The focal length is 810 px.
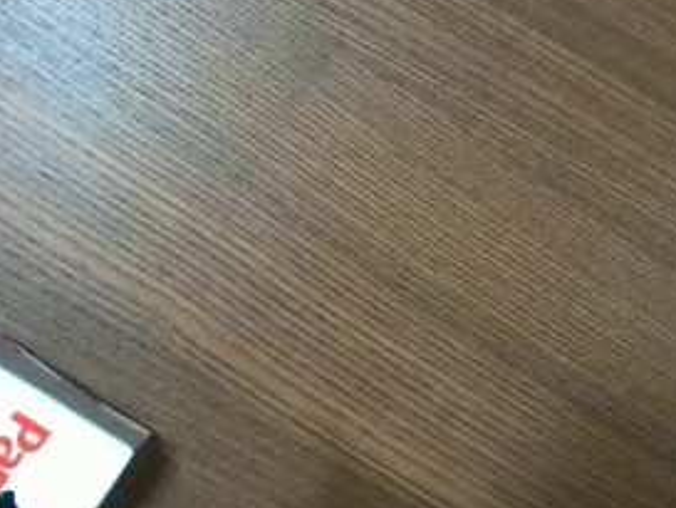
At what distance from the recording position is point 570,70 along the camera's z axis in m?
0.236

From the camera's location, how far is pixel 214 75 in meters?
0.234

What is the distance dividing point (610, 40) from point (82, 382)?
184 mm

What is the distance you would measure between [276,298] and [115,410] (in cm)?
5.4

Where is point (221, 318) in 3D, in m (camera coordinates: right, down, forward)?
(-0.033, 0.018, 0.235)

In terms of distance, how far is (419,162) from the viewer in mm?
235

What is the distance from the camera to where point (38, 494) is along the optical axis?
0.207 metres

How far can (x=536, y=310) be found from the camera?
0.778 feet

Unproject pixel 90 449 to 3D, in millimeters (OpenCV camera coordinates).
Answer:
(-62, 49, 209)

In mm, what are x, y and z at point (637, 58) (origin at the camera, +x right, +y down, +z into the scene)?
(91, -60, 236)

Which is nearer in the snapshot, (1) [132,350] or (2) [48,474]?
(2) [48,474]

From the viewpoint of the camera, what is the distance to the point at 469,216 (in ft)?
0.775

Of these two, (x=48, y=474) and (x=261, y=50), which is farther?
(x=261, y=50)

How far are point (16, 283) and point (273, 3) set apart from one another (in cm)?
10.7

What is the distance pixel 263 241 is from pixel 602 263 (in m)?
0.101

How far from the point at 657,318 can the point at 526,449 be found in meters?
0.057

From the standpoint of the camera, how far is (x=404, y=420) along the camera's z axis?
237 millimetres

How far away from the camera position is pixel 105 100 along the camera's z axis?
0.233 meters

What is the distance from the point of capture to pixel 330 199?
0.772 feet

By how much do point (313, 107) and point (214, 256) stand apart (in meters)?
0.051
